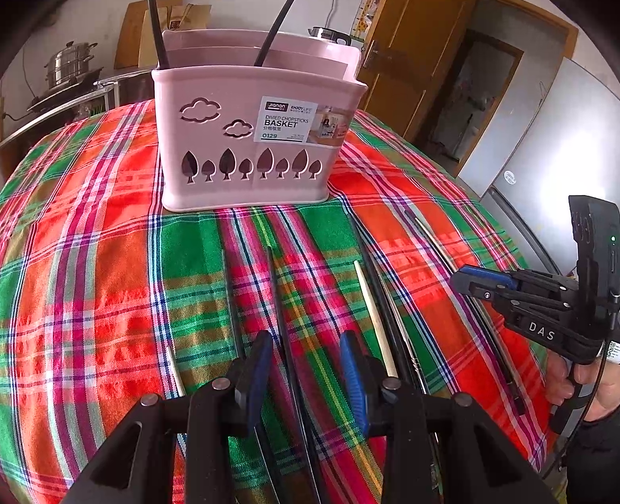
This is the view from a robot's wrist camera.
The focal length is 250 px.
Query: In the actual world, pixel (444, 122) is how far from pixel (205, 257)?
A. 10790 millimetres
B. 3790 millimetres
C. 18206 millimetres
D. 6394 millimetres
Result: B. 3790 millimetres
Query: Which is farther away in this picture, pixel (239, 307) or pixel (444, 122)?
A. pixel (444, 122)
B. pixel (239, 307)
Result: A. pixel (444, 122)
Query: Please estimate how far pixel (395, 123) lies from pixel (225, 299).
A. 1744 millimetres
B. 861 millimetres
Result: A. 1744 millimetres
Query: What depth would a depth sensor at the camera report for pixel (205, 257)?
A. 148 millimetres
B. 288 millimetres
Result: A. 148 millimetres
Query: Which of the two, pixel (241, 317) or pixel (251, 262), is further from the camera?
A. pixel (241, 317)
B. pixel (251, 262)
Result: B. pixel (251, 262)
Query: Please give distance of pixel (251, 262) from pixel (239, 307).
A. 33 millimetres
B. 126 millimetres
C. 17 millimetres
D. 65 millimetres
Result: A. 33 millimetres
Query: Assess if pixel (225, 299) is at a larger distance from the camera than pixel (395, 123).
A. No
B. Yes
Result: A. No
